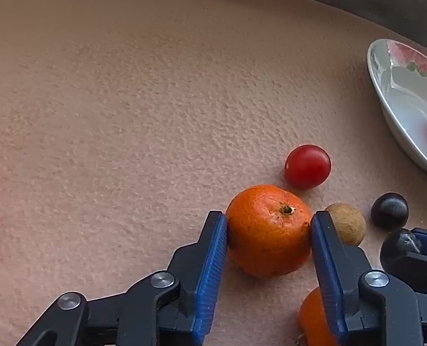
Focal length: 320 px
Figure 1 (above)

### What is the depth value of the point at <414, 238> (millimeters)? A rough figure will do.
131 millimetres

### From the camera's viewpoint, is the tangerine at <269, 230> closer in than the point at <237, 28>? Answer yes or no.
yes

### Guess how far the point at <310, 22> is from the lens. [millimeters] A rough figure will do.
263 millimetres

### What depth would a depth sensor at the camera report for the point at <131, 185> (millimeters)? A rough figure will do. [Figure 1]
146 millimetres

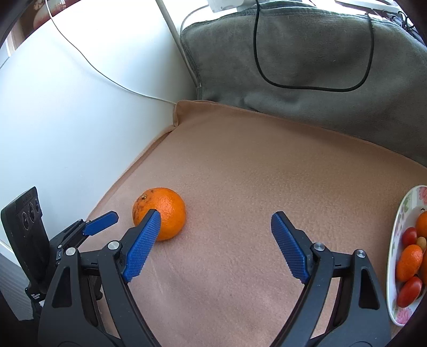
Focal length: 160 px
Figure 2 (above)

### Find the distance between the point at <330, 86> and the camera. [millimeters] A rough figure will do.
156 millimetres

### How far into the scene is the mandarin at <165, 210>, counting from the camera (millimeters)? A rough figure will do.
177 millimetres

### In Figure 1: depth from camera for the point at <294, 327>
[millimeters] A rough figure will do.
128 millimetres

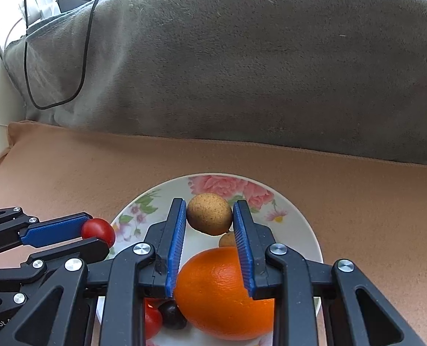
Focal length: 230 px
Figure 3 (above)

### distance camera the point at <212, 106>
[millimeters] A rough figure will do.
204 millimetres

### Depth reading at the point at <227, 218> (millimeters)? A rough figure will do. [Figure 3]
119 millimetres

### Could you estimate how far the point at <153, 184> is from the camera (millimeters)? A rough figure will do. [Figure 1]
150 millimetres

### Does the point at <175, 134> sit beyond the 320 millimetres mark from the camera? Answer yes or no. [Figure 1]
no

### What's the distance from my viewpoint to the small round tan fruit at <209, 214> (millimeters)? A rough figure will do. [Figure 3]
117 millimetres

